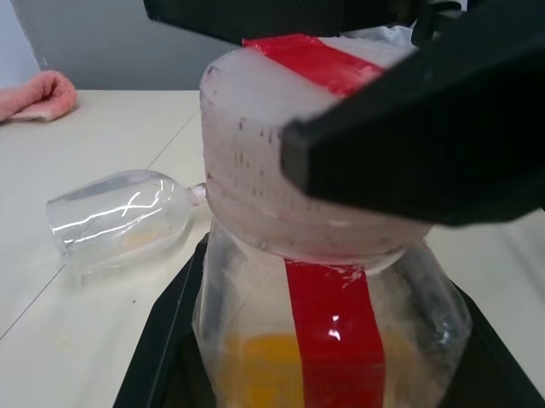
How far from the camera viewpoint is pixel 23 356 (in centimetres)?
22.2

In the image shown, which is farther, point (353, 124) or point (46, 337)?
point (46, 337)

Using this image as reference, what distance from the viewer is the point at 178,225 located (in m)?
0.257

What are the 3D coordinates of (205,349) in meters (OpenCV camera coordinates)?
(-0.012, 0.026, 0.061)

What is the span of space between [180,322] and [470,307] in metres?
0.057

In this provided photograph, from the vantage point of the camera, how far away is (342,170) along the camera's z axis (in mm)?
52

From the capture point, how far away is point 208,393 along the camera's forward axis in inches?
2.49

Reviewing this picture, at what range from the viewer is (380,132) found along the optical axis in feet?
0.158

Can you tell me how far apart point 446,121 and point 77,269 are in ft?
0.850

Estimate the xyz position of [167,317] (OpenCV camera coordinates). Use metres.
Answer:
(-0.020, 0.021, 0.063)

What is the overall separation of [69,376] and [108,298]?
0.061 m

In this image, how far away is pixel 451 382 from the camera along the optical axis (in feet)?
0.210

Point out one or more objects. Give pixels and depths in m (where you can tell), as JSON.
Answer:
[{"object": "wine glass", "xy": [120, 217]}, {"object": "bottle", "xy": [324, 281], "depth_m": 0.060}]

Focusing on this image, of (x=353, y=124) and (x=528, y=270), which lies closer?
(x=353, y=124)

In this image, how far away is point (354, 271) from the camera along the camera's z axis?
6.1 cm

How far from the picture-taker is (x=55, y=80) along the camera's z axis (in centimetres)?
61.0

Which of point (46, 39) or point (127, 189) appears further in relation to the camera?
point (46, 39)

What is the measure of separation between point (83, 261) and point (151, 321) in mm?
203
